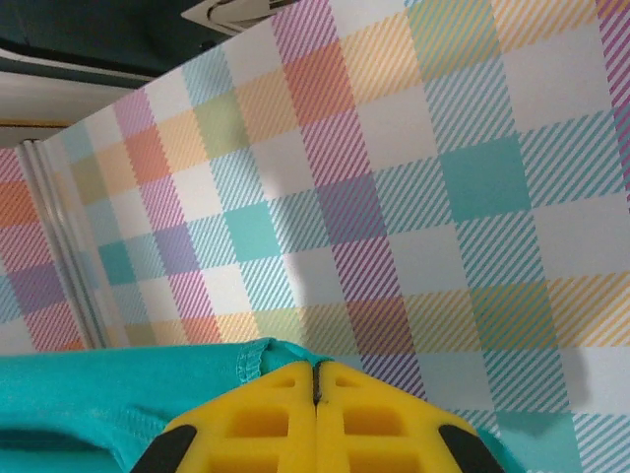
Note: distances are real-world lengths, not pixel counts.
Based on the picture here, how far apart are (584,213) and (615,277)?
0.080 meters

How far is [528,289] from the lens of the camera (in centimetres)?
46.9

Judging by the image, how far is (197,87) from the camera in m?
0.608

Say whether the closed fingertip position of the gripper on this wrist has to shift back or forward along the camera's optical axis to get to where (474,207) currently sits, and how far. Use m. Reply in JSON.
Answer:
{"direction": "forward", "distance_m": 0.381}

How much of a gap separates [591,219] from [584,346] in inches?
6.07

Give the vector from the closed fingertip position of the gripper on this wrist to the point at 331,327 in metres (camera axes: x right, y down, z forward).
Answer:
(0.031, 0.104, 0.509)

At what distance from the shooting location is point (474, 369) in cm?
52.0

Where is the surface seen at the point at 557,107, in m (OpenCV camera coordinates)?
(0.268, -0.141, 0.416)

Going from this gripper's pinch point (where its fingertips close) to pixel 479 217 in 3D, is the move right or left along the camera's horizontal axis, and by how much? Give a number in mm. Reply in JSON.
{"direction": "right", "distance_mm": 207}

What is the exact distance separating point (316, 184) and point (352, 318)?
8.15 inches

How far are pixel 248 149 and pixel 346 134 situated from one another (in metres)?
0.161

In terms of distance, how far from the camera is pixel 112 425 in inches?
4.75

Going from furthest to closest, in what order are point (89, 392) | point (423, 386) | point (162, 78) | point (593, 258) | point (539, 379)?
point (162, 78)
point (423, 386)
point (539, 379)
point (593, 258)
point (89, 392)

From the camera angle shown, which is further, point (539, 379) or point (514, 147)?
point (539, 379)

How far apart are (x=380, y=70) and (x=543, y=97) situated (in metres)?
0.189

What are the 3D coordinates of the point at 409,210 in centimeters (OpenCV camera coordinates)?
(13.1, -3.6, 50.9)

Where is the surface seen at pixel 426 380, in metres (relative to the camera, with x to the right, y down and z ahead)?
(0.167, 0.205, 0.554)

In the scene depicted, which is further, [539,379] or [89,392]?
[539,379]

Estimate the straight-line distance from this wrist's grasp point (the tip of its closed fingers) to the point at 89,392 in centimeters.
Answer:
8.5

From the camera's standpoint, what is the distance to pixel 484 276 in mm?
487

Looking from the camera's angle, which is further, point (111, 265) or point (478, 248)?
point (111, 265)

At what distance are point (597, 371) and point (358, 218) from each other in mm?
342

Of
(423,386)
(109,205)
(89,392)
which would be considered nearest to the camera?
(89,392)

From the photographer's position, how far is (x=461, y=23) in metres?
0.436

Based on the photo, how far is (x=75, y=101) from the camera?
42.98 inches

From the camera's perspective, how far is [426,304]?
528mm

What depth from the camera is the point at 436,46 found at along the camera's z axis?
452 mm
